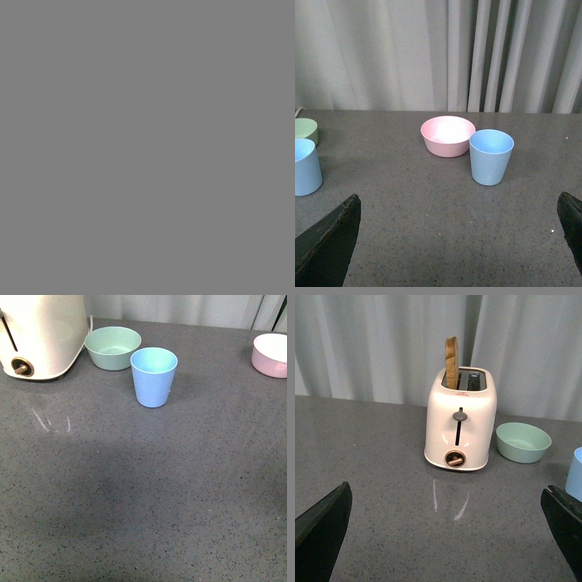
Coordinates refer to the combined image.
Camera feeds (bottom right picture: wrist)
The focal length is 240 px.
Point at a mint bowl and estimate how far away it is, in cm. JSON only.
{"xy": [522, 442], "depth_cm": 59.3}
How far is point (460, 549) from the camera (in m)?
0.34
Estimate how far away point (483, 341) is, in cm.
62.6
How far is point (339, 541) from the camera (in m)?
0.09
